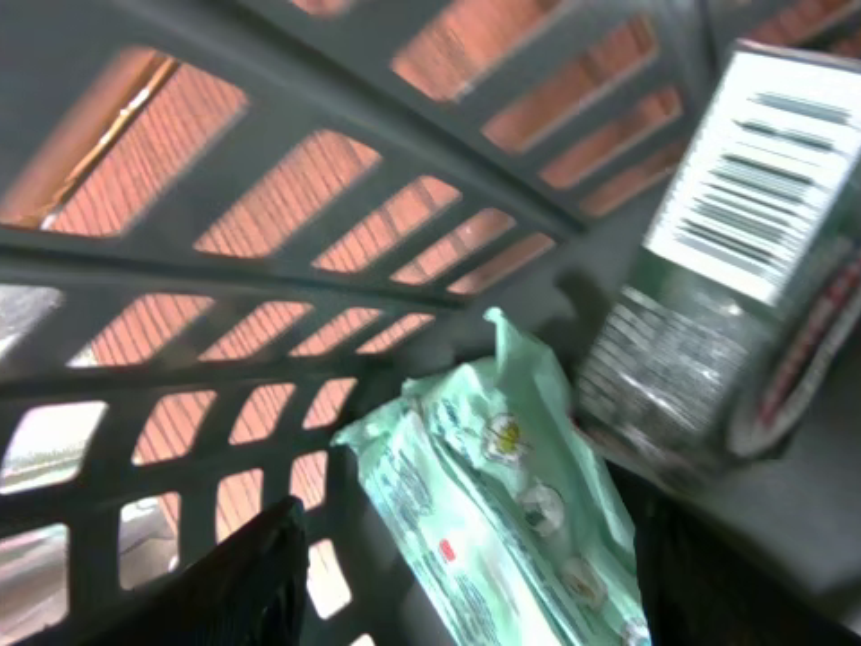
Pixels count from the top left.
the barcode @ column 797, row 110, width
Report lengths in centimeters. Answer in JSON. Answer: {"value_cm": 2.0}
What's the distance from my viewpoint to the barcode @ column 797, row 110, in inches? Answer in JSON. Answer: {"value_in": 3.1}
